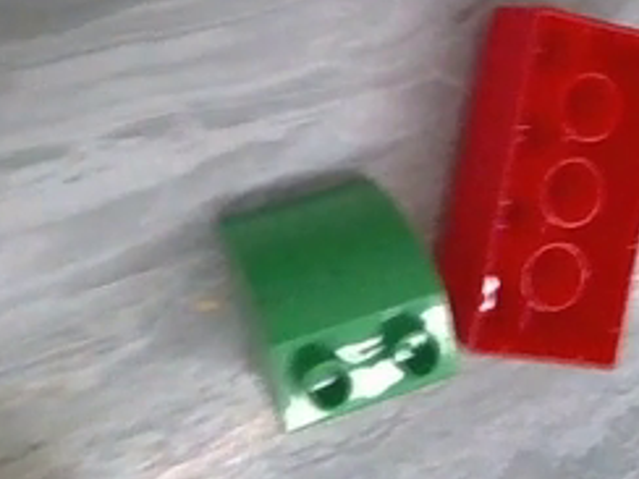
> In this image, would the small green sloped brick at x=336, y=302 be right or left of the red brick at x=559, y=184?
Left
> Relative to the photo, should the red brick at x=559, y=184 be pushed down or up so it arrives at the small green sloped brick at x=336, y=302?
Down
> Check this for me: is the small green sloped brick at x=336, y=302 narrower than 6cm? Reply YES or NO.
YES
